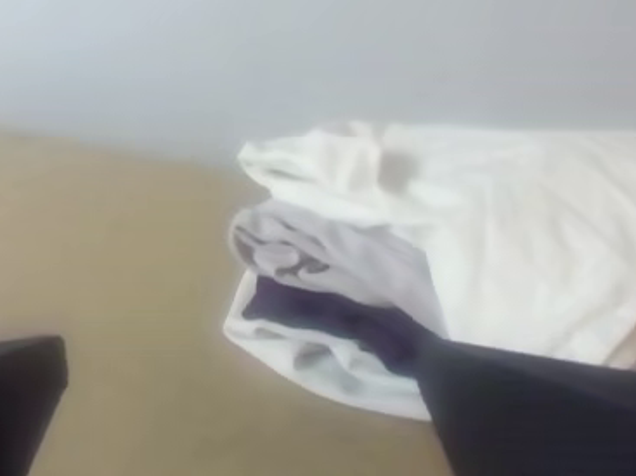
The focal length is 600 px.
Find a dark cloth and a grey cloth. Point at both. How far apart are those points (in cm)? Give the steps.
Dark cloth: pixel (382, 328), depth ≈ 33.1 cm
Grey cloth: pixel (330, 257), depth ≈ 34.2 cm
Difference across the image ≈ 5.0 cm
Depth difference = 34.2 - 33.1 = 1.1 cm
Straight-line distance = √(difference across the image² + depth difference²) = √(5.0² + 1.1²) = 5.1 cm
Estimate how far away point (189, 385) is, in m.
0.32
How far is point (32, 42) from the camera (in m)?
0.77
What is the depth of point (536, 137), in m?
0.34
